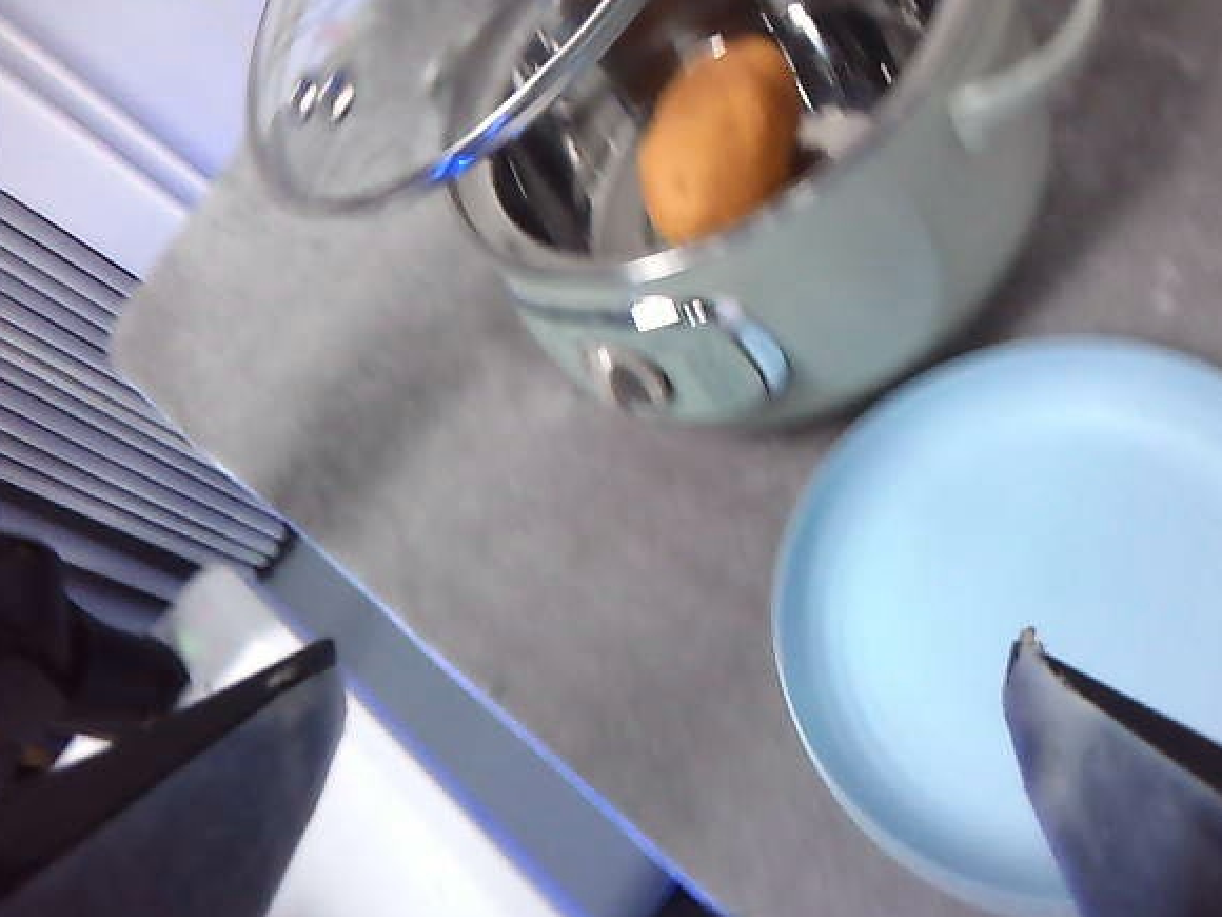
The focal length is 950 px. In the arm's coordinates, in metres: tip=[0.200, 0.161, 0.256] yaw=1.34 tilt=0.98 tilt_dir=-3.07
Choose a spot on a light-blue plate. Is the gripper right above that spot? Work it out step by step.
Light-blue plate: at (1098, 494)
Going straight down, the gripper lands at: (970, 902)
Gap right in the image ≈ 0.071 m
Gap up in the image ≈ 0.137 m
Image right, in the arm's axes = (cos(yaw), sin(yaw)) = (cos(1.34), sin(1.34)) = (0.229, 0.973)
Image up, in the arm's axes = (-sin(yaw), cos(yaw)) = (-0.973, 0.229)
Move = gap right × image right + gap up × image up = 0.071 × (0.229, 0.973) + 0.137 × (-0.973, 0.229) = (-0.117, 0.100) m
Goal = tip + move = (0.200, 0.161) + (-0.117, 0.100) = (0.083, 0.261) m
Distance to move = √((-0.117)² + 0.100²) = 0.154 m
Lined up (within 0.02 m)? 0.154 ≥ 0.02, so no
